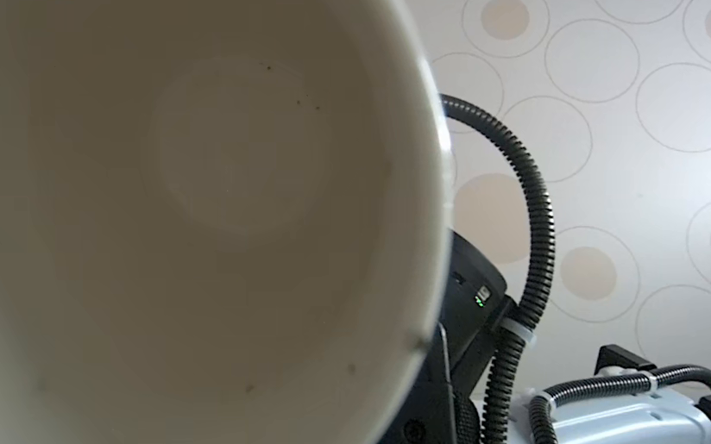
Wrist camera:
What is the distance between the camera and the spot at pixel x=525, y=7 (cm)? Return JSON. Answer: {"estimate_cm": 83.7}
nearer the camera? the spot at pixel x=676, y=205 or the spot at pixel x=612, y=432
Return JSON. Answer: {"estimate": "spot at pixel x=612, y=432"}
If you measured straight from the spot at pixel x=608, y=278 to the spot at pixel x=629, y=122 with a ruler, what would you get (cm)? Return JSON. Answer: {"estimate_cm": 18.1}
